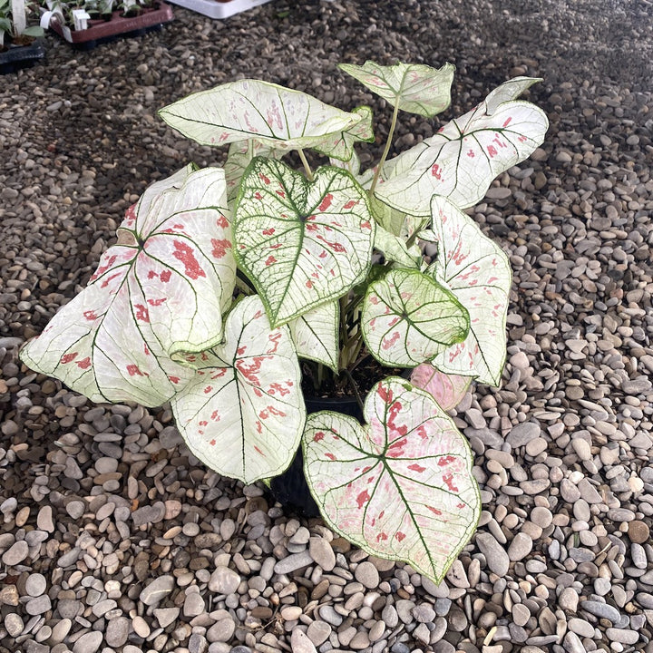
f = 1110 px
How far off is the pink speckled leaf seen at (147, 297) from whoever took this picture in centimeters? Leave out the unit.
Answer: 94.6
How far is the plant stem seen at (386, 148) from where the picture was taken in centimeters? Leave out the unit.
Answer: 105.3
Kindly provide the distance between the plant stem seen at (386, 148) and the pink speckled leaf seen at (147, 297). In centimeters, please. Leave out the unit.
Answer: 27.5
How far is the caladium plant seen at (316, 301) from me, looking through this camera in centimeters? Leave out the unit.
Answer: 93.3
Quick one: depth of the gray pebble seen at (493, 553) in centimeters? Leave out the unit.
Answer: 116.8
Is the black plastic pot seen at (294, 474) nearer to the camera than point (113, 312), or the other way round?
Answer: point (113, 312)
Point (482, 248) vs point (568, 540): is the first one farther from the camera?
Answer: No
